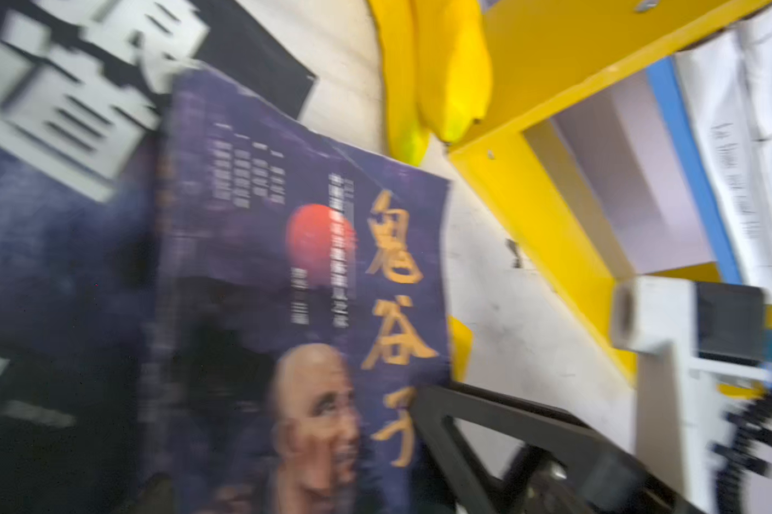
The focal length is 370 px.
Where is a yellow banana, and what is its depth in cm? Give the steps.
Pixel: (454, 63)
Edges: (417, 53), (486, 43)
Size in the image = √((486 − 417)² + (53 − 43)²) = 70 px
Actual size ≈ 3.9 cm
Depth = focal length × actual size ÷ size in the image = 370 × 3.9 ÷ 70 = 20.6 cm
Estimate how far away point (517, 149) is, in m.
0.374
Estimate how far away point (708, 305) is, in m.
0.151
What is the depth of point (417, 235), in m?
0.197
